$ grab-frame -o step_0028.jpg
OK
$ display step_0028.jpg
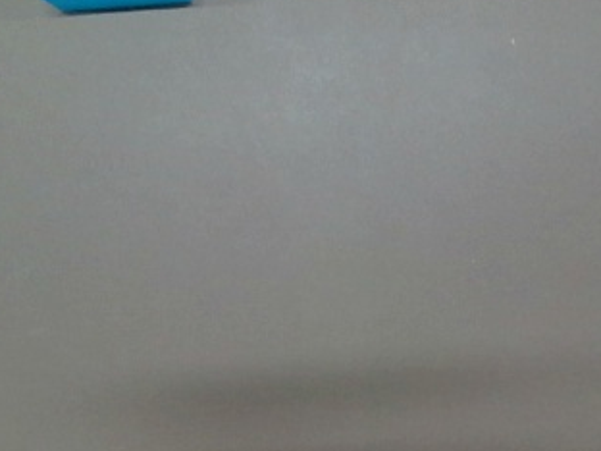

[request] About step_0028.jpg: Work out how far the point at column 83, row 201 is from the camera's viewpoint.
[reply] 55.2cm
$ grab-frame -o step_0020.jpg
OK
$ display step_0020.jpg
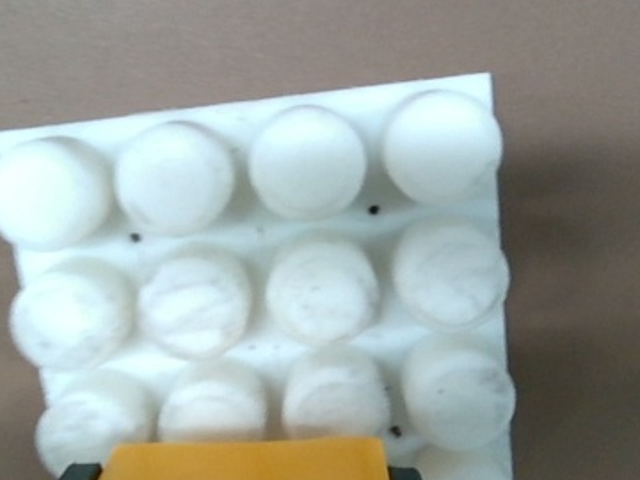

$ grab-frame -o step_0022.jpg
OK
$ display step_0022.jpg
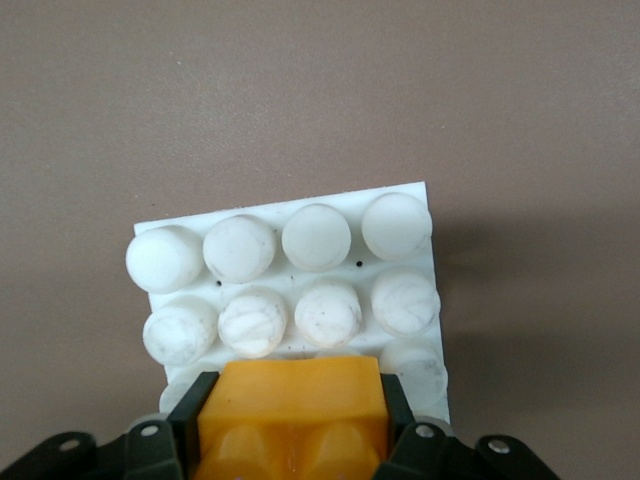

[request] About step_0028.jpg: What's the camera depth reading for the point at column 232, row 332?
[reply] 55.1cm
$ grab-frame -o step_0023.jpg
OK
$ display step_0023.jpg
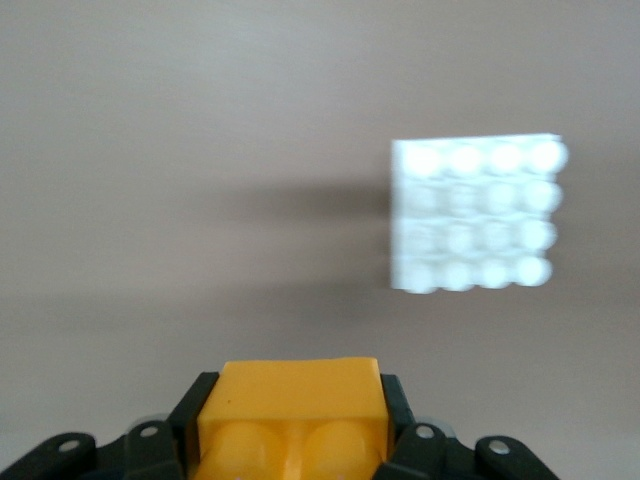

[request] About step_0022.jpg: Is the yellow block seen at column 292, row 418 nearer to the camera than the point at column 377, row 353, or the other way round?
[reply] The yellow block seen at column 292, row 418
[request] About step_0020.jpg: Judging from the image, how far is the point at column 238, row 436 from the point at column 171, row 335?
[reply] 2.9cm
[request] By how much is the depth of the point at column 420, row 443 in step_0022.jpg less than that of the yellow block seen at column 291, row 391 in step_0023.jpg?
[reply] 2.6cm
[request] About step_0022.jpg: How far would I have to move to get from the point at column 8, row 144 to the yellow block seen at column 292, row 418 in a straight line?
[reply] 15.9cm
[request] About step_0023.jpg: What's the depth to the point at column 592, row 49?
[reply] 28.4cm
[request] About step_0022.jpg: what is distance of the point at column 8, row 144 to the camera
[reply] 15.9cm
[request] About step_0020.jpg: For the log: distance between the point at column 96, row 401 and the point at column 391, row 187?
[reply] 8.9cm
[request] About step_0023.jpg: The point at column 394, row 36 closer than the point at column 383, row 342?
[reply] Yes
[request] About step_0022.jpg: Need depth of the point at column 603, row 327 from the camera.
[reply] 17.0cm
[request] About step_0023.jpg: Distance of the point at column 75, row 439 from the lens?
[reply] 10.5cm
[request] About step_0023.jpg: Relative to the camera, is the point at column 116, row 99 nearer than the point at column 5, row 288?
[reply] Yes
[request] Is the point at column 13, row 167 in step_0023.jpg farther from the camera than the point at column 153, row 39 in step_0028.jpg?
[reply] No
